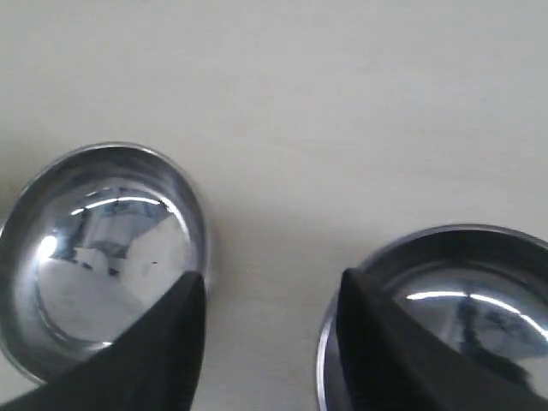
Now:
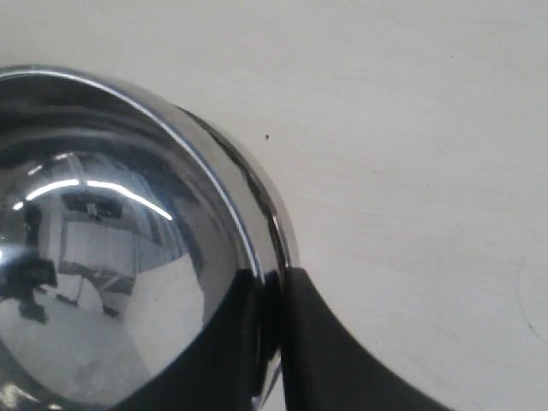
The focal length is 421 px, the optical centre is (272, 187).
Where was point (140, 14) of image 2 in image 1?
[116, 139]
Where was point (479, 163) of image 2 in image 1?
[331, 230]
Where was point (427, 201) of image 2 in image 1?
[301, 256]
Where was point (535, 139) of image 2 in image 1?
[364, 212]
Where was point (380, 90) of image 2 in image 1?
[270, 184]
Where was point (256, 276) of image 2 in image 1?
on the gripper
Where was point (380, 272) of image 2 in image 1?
[272, 309]
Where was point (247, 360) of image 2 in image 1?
on the gripper
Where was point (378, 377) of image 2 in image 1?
on the gripper
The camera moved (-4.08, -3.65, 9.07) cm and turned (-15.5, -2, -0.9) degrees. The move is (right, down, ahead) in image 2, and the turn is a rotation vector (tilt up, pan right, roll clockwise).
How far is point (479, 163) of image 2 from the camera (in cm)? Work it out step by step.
In image 1: (331, 230)
Lens distortion: small
Corrected for the turn = (331, 230) rotated by (15.5, 2, 0.9) degrees = (347, 116)
Disparity in x = 347 - 479 = -132 px
Pixels from centre = 347 - 272 = 75 px
Depth = (focal length * move right - pixels from centre * move ahead) / disparity = (421 * (-4.08) - 75 * 9.07) / (-132) = (-1717.68 - 680.25) / (-132) = -2397.93 / (-132) = 18.2 cm
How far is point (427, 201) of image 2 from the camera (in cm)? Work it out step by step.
In image 1: (301, 256)
Lens distortion: small
Corrected for the turn = (301, 256) rotated by (15.5, 2, 0.9) degrees = (315, 142)
Disparity in x = 315 - 427 = -112 px
Pixels from centre = 315 - 272 = 43 px
Depth = (focal length * move right - pixels from centre * move ahead) / disparity = (421 * (-4.08) - 43 * 9.07) / (-112) = (-1717.68 - 390.01) / (-112) = -2107.69 / (-112) = 18.8 cm
